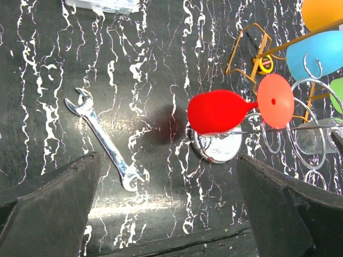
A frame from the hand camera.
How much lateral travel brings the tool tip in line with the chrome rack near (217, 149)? 0.111 m to the right or so.
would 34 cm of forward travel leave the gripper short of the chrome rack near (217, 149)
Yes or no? No.
